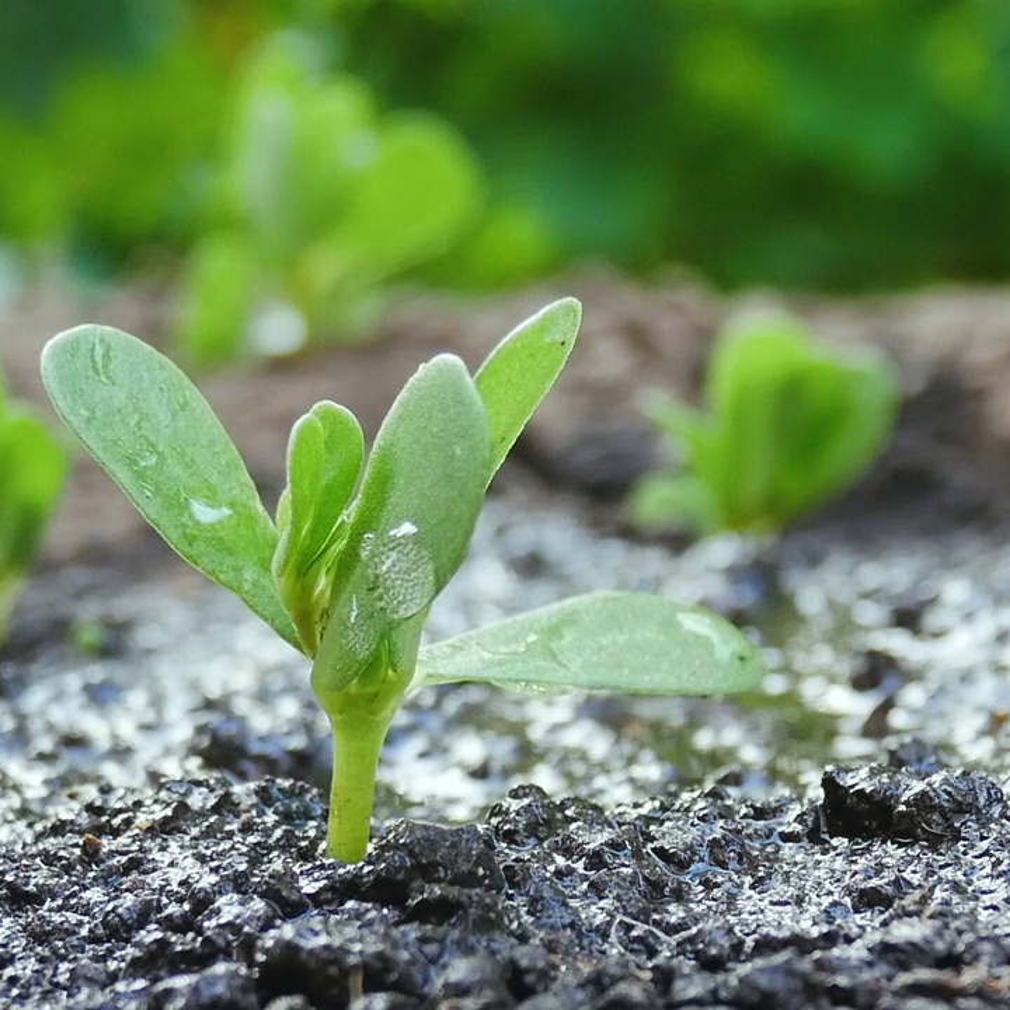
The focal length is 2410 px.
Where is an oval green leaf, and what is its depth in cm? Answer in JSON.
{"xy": [602, 650], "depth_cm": 20.2}
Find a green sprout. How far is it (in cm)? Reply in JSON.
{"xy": [375, 536], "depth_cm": 19.9}
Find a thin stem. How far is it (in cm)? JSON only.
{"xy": [354, 780], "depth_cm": 20.5}
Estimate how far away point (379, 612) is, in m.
0.198
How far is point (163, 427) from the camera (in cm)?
20.4
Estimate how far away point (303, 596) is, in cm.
20.5
